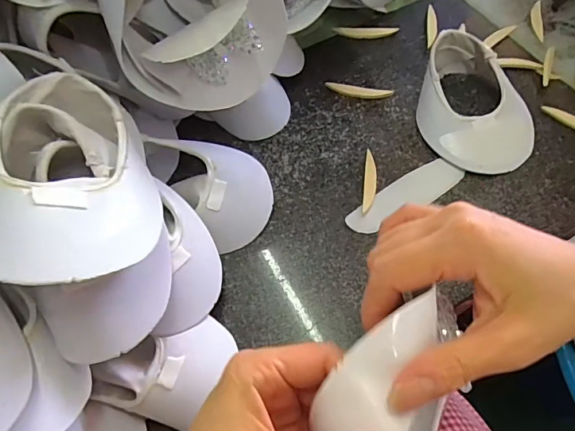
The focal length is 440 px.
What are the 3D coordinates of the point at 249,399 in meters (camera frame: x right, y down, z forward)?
(-0.017, 0.082, 0.201)

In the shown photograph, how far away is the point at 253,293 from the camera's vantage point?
384 millimetres

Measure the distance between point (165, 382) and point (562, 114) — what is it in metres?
0.45

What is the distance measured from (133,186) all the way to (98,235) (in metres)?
0.05

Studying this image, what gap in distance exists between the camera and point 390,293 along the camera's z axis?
20.1 cm

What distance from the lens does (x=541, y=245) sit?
19.5 centimetres

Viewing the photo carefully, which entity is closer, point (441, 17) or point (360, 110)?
point (360, 110)

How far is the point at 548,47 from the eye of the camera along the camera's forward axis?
0.50m

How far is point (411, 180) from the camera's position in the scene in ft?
1.40

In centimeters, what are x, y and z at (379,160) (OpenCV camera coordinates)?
(9.3, -5.6, 44.1)

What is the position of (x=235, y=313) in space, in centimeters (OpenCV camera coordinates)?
(-4.3, 8.2, 37.4)

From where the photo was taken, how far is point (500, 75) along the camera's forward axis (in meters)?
0.44

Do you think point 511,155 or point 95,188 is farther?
point 511,155

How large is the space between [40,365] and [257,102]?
314 mm

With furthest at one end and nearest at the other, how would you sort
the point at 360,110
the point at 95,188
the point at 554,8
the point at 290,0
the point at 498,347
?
the point at 554,8 → the point at 360,110 → the point at 290,0 → the point at 95,188 → the point at 498,347

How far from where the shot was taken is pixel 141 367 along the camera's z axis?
31.8 cm

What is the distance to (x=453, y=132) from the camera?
1.401 ft

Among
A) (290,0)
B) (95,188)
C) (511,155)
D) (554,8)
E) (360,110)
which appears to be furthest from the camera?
(554,8)

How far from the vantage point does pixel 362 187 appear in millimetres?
425

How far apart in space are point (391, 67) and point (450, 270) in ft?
1.22

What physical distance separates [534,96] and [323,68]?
0.764ft

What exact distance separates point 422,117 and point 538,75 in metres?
0.15
